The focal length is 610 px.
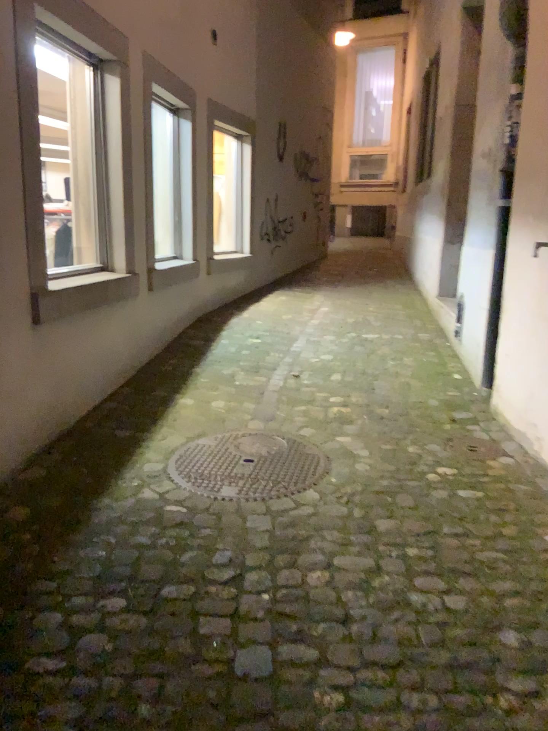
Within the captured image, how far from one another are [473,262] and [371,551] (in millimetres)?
2326

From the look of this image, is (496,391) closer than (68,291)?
No

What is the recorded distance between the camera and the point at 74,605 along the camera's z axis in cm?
176

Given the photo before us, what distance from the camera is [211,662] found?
5.11ft

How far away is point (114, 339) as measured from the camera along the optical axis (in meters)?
3.46

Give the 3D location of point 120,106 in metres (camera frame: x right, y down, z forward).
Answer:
(-0.86, -1.42, 3.42)

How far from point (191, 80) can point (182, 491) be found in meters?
3.38

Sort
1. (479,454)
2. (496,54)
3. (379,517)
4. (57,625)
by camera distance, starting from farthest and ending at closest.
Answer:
(496,54), (479,454), (379,517), (57,625)

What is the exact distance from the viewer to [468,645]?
160cm

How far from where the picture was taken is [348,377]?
3.77 meters

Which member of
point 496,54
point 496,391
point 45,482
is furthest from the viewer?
point 496,54

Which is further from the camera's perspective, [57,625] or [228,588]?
[228,588]

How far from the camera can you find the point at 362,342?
451cm

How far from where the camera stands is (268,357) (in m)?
4.19

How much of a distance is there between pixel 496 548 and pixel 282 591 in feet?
2.48

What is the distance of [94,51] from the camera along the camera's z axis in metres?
3.09

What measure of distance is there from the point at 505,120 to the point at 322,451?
195 centimetres

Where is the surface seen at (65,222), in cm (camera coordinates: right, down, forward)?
(-110, -72, 323)

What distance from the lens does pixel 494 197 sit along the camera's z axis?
3330 mm

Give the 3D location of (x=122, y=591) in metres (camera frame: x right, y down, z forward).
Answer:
(-0.45, 0.70, 1.82)

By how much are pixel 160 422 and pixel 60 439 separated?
19.3 inches

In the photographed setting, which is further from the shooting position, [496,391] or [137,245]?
[137,245]

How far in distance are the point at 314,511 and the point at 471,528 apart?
0.56 meters
